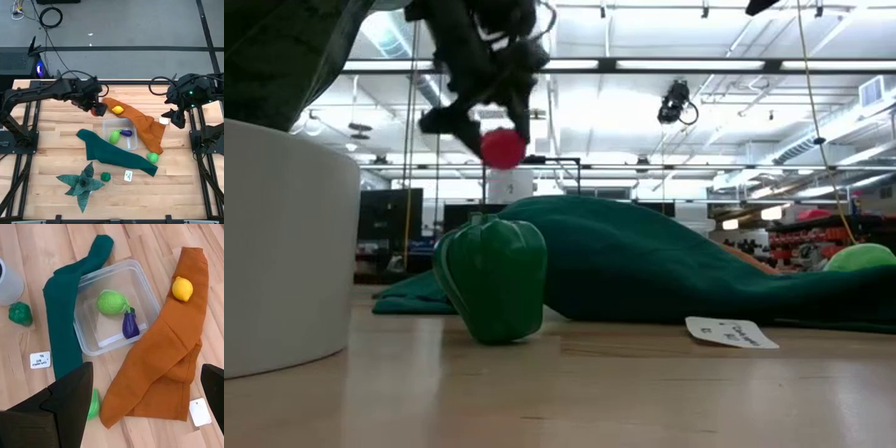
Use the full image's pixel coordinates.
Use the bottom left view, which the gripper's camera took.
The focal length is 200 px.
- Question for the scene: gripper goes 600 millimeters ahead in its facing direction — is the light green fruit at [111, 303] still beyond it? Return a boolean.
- false
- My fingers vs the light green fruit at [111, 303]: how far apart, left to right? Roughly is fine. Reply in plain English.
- The sideways correction needed to align the end effector with the light green fruit at [111, 303] is 42 millimeters to the left.
